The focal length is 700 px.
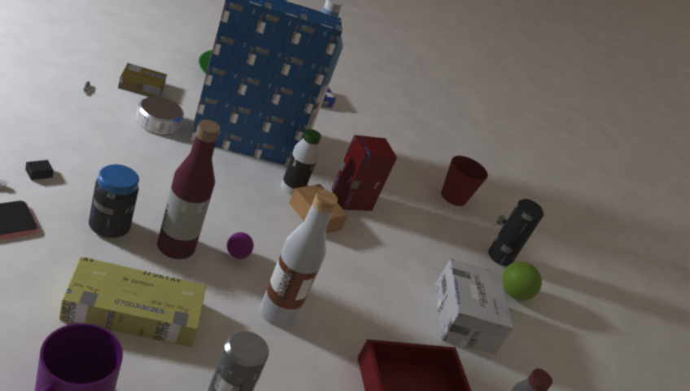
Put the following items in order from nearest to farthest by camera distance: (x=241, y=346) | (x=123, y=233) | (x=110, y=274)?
(x=241, y=346) → (x=110, y=274) → (x=123, y=233)

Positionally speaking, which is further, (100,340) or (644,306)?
(644,306)

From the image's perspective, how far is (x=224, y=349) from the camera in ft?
2.683

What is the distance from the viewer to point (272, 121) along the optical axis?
4.324 ft

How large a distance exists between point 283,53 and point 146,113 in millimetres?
283

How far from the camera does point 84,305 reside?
2.983ft

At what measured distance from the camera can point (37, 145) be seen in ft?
3.859

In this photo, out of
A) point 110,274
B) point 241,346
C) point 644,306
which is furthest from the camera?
point 644,306

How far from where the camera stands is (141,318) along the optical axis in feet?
3.034

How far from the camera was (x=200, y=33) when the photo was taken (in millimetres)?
1691

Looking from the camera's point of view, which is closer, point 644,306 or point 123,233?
point 123,233

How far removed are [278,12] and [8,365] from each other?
2.245 ft

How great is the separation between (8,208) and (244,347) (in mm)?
462

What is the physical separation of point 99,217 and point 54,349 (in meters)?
0.266

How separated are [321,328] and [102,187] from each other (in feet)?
1.267

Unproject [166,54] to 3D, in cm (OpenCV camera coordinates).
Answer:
(-39.6, -31.2, 155.7)

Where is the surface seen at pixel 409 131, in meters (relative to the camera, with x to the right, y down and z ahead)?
(0.154, -0.152, 1.667)

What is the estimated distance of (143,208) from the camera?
114.4 centimetres

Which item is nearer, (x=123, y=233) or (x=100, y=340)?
(x=100, y=340)

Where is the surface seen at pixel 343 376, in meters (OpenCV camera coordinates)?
(-0.002, 0.262, 1.013)

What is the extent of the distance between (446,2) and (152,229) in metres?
1.743

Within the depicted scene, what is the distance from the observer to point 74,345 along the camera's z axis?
839mm

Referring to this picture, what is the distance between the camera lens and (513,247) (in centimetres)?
133.3
